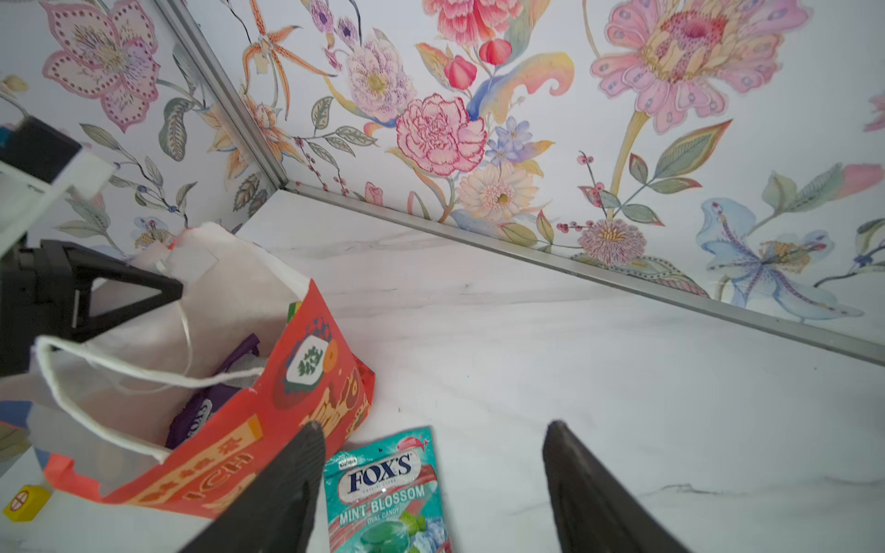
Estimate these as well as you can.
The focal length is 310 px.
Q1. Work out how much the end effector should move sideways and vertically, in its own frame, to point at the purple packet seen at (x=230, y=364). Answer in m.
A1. Left by 0.245 m; down by 0.178 m

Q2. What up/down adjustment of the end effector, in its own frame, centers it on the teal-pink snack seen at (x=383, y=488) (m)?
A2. Down by 0.283 m

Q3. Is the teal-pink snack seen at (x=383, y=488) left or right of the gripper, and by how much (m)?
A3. Left by 0.058 m

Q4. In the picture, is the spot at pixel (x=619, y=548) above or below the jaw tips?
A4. Below

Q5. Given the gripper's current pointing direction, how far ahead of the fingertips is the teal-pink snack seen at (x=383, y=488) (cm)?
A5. Approximately 14.7 cm

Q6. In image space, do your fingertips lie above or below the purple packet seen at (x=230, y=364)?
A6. Below

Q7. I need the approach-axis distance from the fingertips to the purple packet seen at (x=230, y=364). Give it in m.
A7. Approximately 0.219 m

